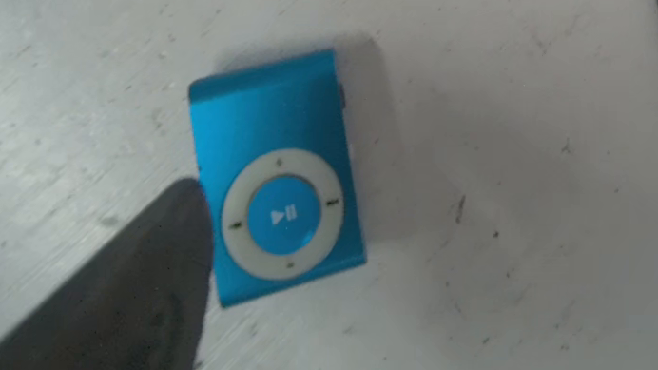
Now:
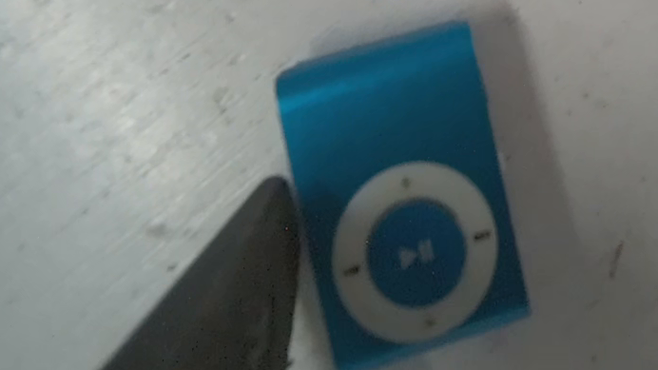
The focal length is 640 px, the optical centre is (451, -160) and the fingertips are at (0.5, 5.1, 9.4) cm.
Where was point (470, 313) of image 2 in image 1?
[321, 258]
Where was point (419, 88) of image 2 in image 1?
[295, 96]
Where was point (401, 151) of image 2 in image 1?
[277, 141]
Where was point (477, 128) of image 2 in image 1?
[334, 124]
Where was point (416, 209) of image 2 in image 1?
[284, 182]
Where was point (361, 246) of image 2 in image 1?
[243, 209]
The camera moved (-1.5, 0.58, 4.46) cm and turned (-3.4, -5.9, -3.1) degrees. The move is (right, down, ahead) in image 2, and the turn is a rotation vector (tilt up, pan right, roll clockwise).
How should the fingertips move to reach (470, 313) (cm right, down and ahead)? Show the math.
Match in image 1: (321, 258)
Lens distortion: small
With the camera's turn undone = (321, 258) rotated by (3.4, 5.9, 3.1) degrees = (372, 194)
Shift in y = 194 - 313 = -119 px
Pixels from centre = 194 - (-160) = 354 px
Depth = (focal length · move down - pixels from centre · move ahead) / shift = (640 · 0.58 - 354 · 4.46) / (-119) = (371.2 - 1578.84) / (-119) = -1207.64 / (-119) = 10.1 cm
Right of the camera ≈ 0.3 cm
Down from the camera ≈ 6.9 cm
From the fingertips = (right, down, depth) - fingertips = (0.3, 6.9, 10.1) - (0.5, 5.1, 9.4) = (-0.2, 1.8, 0.7) cm
If I closed now, would that point be between the fingertips? no
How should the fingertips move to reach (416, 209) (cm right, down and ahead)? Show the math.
Match in image 1: (284, 182)
Lens distortion: small
With the camera's turn undone = (284, 182) rotated by (3.4, 5.9, 3.1) degrees = (340, 121)
Shift in y = 121 - 209 = -88 px
Pixels from centre = 121 - (-160) = 281 px
Depth = (focal length · move down - pixels from centre · move ahead) / shift = (640 · 0.58 - 281 · 4.46) / (-88) = (371.2 - 1253.26) / (-88) = -882.06 / (-88) = 10.0 cm
Right of the camera ≈ -0.6 cm
Down from the camera ≈ 5.4 cm
From the fingertips = (right, down, depth) - fingertips = (-0.6, 5.4, 10.0) - (0.5, 5.1, 9.4) = (-1.1, 0.3, 0.6) cm
If I closed now, would that point be between the fingertips? yes
